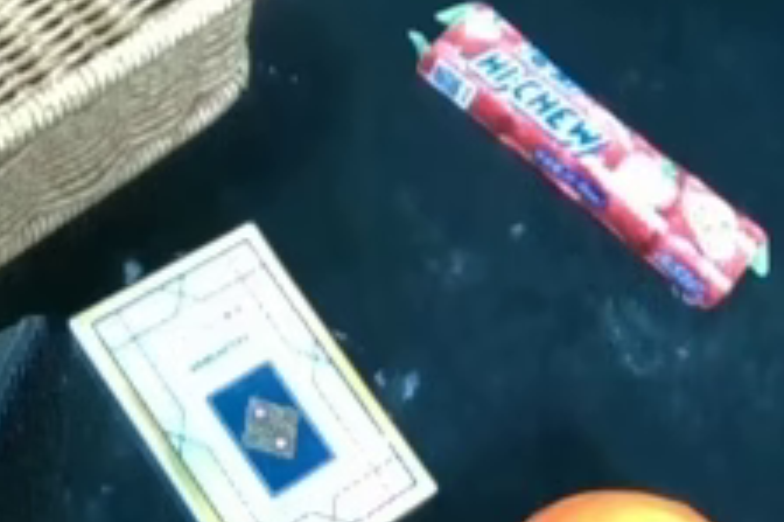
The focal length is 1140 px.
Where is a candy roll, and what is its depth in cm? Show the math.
Position in the image: (593, 110)
Opposite edges: (437, 31), (741, 279)
Size in pixels = √((741 − 437)² + (279 − 31)²) = 392 px
Actual size ≈ 12.5 cm
Distance = focal length × actual size ÷ size in pixels = 1140 × 12.5 ÷ 392 = 36.4 cm
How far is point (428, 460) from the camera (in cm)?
33.5
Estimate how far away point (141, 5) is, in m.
0.352
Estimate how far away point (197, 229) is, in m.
0.342
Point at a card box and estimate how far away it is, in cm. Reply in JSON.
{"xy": [250, 411], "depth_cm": 31.1}
